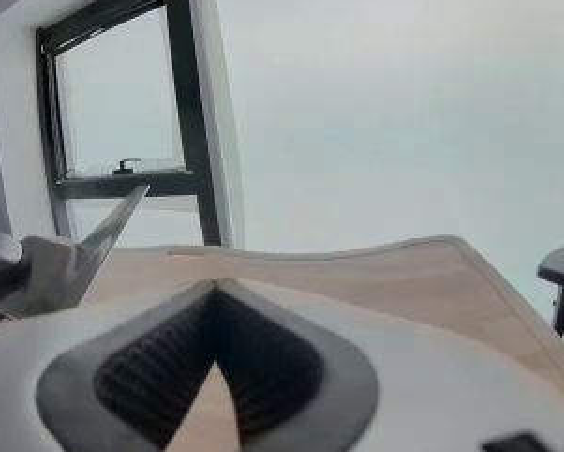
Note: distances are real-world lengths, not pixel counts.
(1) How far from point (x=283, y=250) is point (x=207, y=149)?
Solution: About 488 mm.
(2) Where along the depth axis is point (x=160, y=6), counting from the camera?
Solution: About 816 mm.
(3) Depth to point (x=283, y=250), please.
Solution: About 1140 mm.
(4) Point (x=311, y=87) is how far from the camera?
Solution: About 917 mm.
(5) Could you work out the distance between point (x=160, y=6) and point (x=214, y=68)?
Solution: About 363 mm.
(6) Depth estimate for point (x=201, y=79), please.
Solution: About 876 mm.
